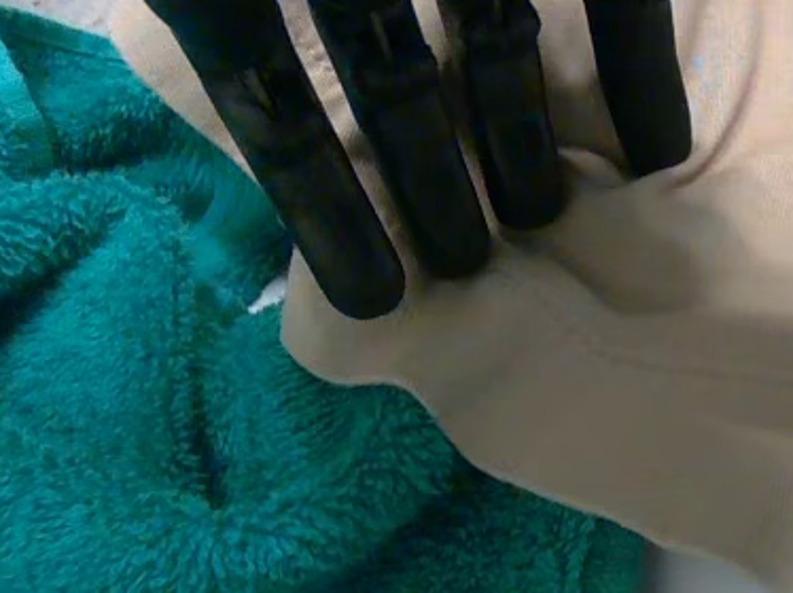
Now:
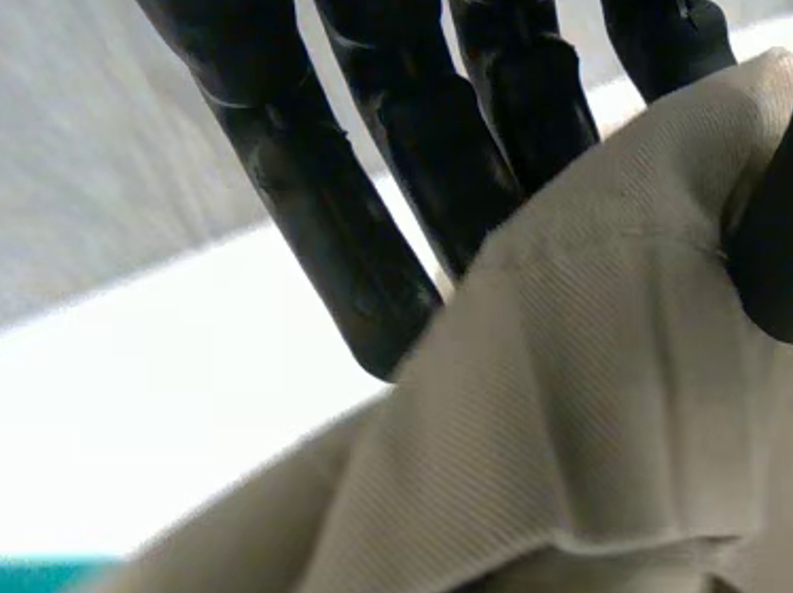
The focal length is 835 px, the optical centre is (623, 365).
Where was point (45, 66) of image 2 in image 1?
out of view
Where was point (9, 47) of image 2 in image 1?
out of view
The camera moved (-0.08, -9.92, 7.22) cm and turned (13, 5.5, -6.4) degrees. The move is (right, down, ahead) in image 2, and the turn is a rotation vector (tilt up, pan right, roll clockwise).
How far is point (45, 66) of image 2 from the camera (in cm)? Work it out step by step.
In image 1: out of view, so can't triangulate
Depth by eye ≈ 51.5 cm
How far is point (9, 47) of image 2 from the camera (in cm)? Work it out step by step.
In image 1: out of view, so can't triangulate
Depth by eye ≈ 50.2 cm
